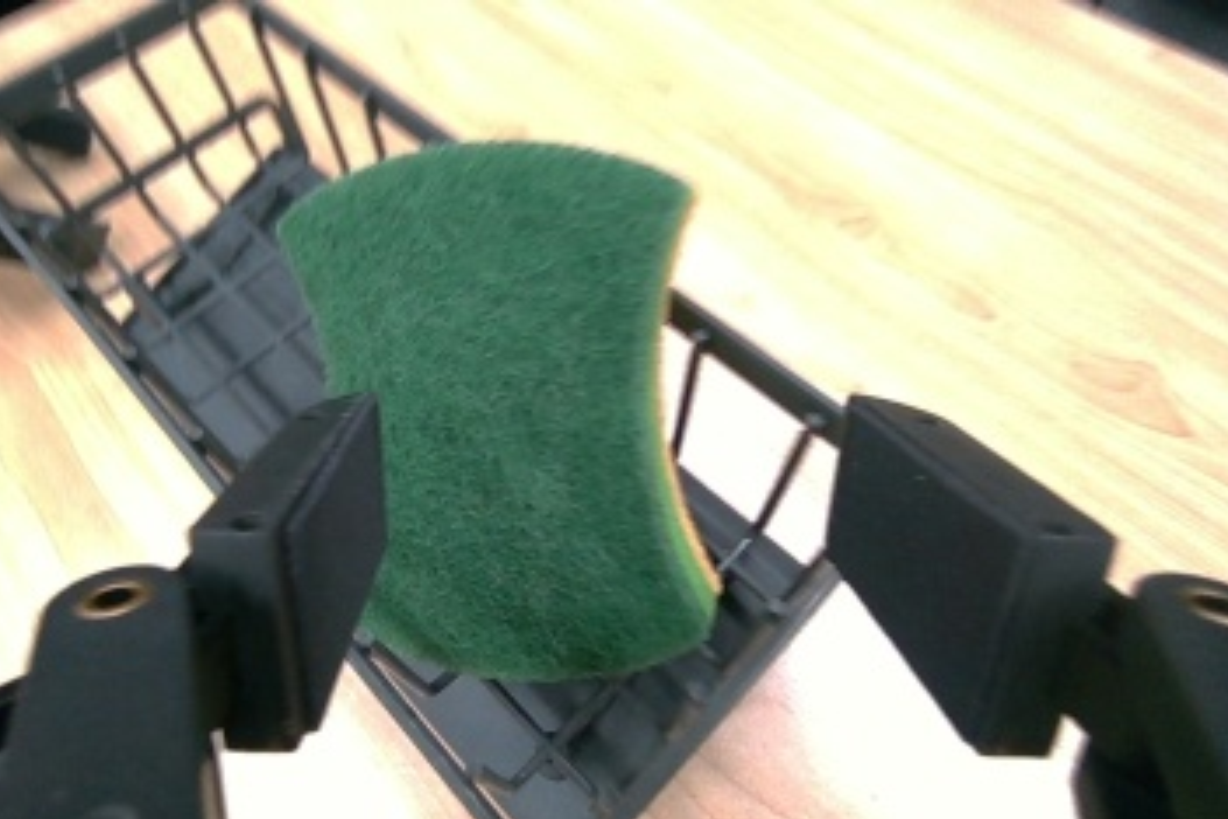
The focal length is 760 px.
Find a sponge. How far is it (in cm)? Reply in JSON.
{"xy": [505, 404], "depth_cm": 13.5}
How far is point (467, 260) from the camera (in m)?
0.13
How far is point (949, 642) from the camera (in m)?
0.08
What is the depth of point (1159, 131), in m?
0.30
